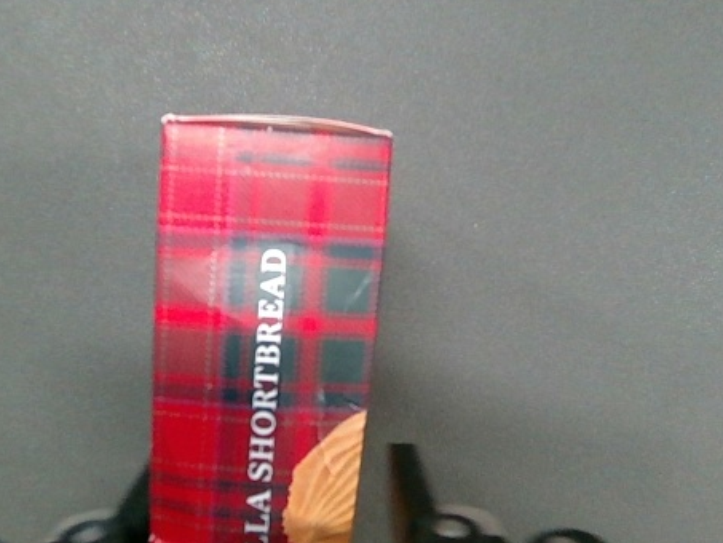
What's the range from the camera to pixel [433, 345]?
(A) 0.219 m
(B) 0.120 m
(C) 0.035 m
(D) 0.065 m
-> A
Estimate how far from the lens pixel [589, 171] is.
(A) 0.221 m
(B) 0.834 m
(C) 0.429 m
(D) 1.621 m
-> A
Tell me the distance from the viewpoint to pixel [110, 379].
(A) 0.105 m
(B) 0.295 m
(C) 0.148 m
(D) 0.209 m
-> D
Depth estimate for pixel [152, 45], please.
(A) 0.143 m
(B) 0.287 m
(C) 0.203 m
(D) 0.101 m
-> C
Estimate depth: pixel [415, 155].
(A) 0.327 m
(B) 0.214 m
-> B
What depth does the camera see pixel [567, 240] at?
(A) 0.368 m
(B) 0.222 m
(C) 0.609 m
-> B
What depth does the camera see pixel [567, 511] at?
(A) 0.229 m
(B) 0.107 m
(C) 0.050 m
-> A
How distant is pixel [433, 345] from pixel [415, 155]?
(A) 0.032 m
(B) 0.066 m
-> B
